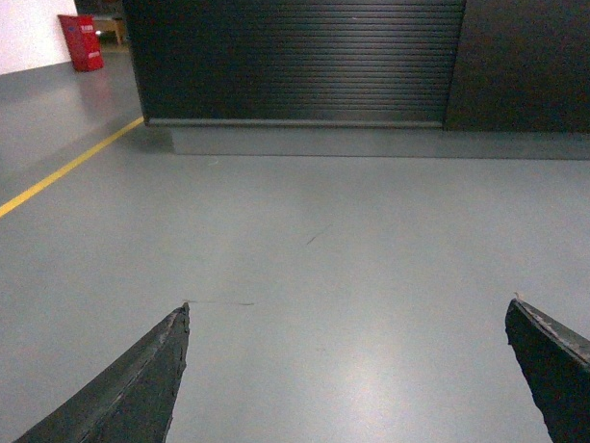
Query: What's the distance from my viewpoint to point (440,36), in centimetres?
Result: About 154.5cm.
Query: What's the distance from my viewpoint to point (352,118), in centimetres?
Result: About 170.9cm.
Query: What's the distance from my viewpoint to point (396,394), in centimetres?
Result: About 73.4cm.
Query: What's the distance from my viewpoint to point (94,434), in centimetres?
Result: About 6.3cm.
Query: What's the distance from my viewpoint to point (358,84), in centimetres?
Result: About 165.6cm.
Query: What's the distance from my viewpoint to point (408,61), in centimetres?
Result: About 159.9cm.
